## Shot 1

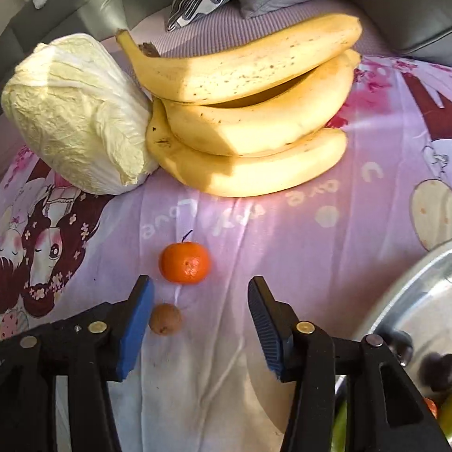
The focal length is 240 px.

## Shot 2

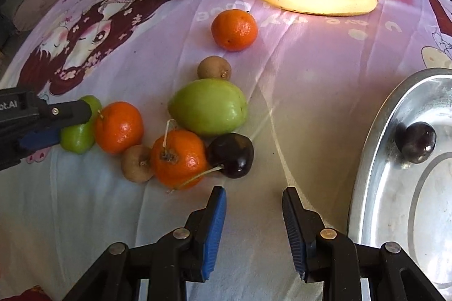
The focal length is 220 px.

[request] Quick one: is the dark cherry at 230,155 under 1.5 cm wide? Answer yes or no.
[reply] No
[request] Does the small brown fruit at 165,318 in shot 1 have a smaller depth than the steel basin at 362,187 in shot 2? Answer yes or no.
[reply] No
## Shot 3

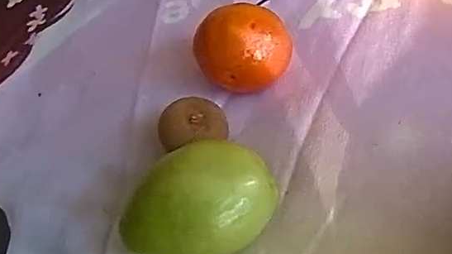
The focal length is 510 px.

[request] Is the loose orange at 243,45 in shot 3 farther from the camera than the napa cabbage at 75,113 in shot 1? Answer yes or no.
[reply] Yes
